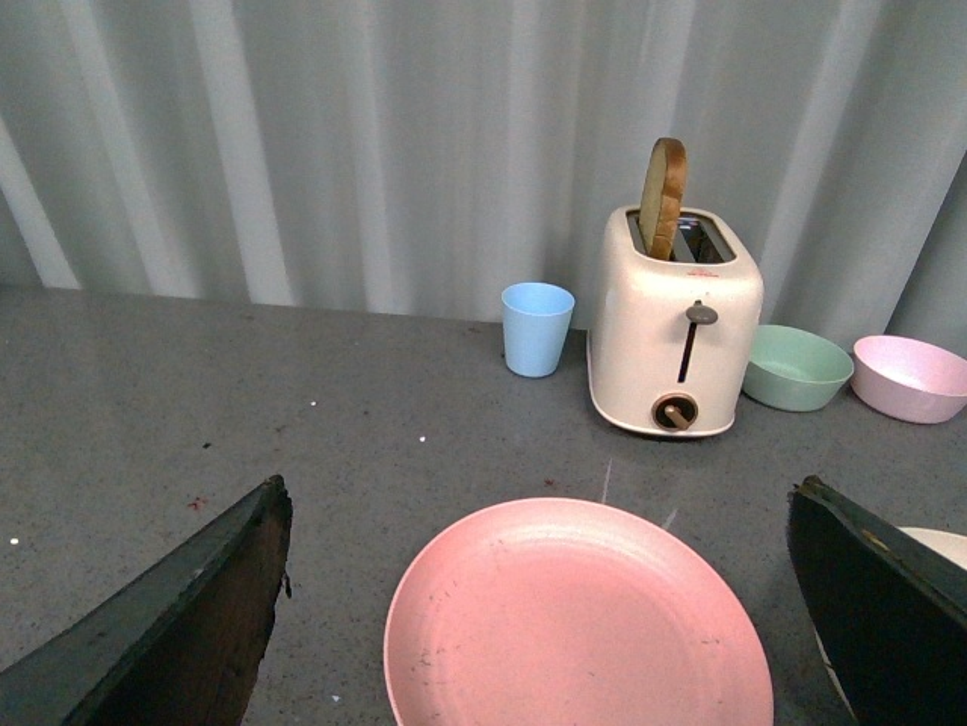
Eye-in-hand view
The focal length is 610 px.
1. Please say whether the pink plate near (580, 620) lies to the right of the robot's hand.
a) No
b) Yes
b
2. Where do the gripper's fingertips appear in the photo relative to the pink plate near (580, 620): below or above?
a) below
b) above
b
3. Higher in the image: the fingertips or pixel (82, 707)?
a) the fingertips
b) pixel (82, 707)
a
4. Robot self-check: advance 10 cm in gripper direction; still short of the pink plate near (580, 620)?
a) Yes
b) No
a
